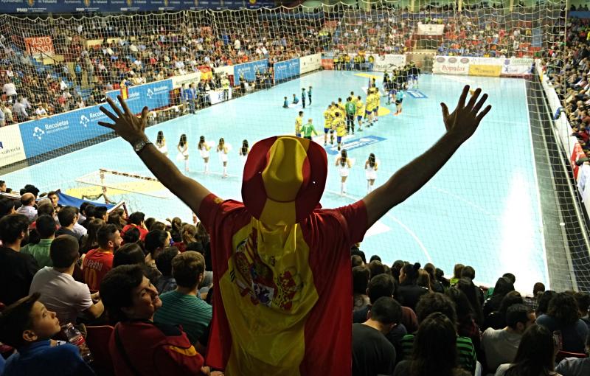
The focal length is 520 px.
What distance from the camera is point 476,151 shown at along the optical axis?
1472cm

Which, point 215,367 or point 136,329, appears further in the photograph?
point 136,329

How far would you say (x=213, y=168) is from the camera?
14.2m

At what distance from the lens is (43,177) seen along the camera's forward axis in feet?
43.6

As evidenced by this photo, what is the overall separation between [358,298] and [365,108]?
14601 mm

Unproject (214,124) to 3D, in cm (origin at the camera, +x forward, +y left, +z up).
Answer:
(1836, 284, 222)

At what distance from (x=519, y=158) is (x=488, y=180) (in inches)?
78.8

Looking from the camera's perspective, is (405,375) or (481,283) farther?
(481,283)

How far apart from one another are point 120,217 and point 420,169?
247 inches

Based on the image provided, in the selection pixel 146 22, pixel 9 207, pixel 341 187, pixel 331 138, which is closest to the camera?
pixel 9 207

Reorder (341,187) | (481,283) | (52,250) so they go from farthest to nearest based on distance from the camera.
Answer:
(341,187)
(481,283)
(52,250)

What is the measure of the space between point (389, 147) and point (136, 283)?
1358cm

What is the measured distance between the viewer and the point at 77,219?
639cm

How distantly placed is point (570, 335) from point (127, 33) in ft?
73.6

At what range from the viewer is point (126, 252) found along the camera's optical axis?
3.84 metres

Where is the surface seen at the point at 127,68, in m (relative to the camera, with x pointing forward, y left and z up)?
(20.50, 6.59, 4.71)

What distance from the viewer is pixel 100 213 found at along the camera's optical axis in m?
6.90

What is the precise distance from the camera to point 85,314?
348 cm

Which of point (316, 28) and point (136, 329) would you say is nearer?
point (136, 329)

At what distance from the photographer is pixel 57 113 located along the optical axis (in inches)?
625

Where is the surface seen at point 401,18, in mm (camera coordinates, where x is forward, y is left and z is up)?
(26938, -5502, 8776)

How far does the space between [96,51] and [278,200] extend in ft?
68.1

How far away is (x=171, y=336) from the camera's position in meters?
2.30
